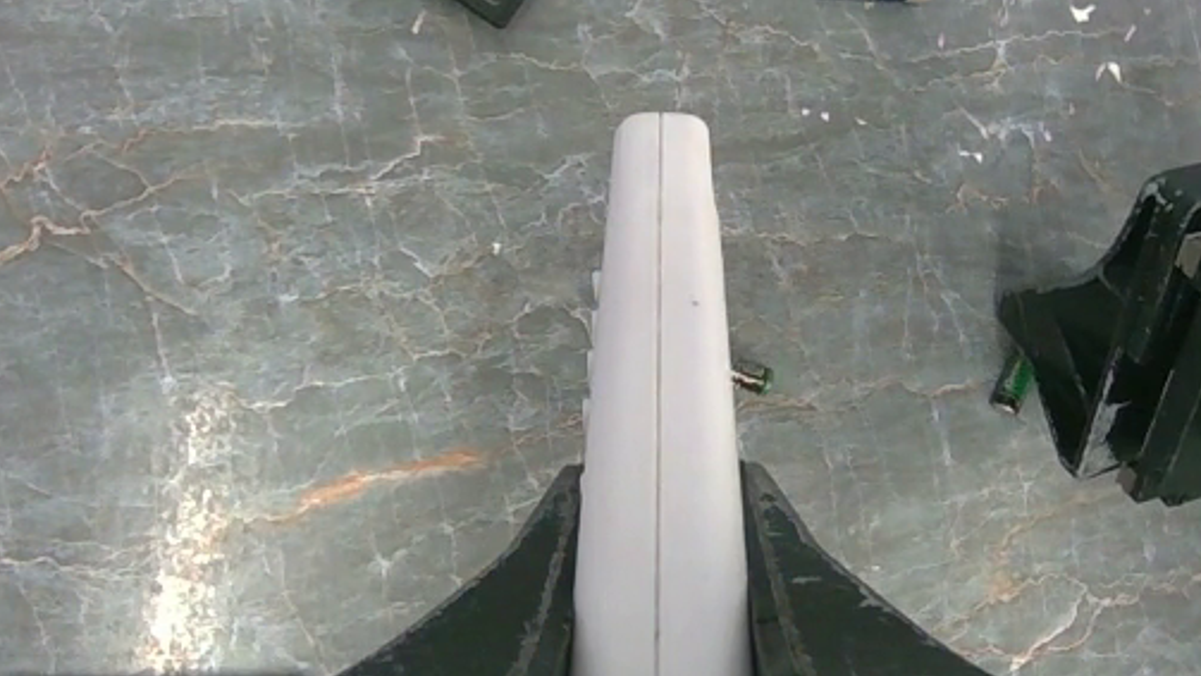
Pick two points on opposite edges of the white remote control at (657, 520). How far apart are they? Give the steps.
Physical size ≈ 1.7 cm
Endpoints: (581, 520), (743, 520)
Size in pixels = 743 - 581 = 162 px
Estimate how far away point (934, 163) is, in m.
0.363
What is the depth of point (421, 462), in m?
0.305
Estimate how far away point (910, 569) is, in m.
0.350
